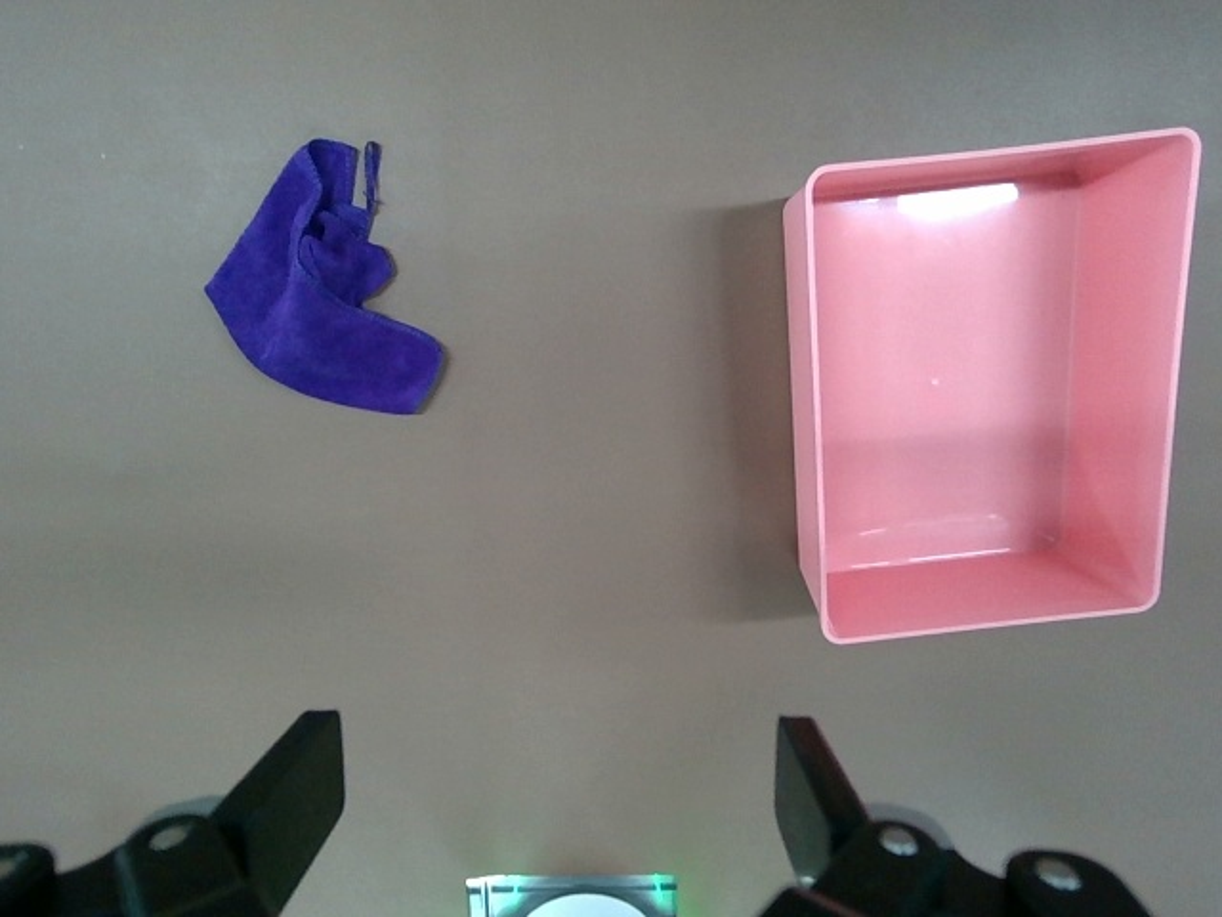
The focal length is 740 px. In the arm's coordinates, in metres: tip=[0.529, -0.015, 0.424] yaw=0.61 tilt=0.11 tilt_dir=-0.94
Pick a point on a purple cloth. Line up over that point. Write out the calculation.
Purple cloth: at (302, 268)
Where the gripper would land: (594, 415)
Error right in the picture: about -0.200 m
Error up in the picture: about 0.113 m
Picture right, in the arm's axes = (cos(yaw), sin(yaw)) = (cos(0.61), sin(0.61)) = (0.820, 0.573)
Picture up, in the arm's axes = (-sin(yaw), cos(yaw)) = (-0.573, 0.820)
Move = error right * picture right + error up * picture up = -0.200 * (0.820, 0.573) + 0.113 * (-0.573, 0.820) = (-0.229, -0.022) m
Target = tip + move = (0.529, -0.015) + (-0.229, -0.022) = (0.300, -0.037) m
Distance to move = sqrt((-0.229)^2 + (-0.022)^2) = 0.230 m
Lined up already (within 0.02 m)? 0.230 >= 0.02, so no
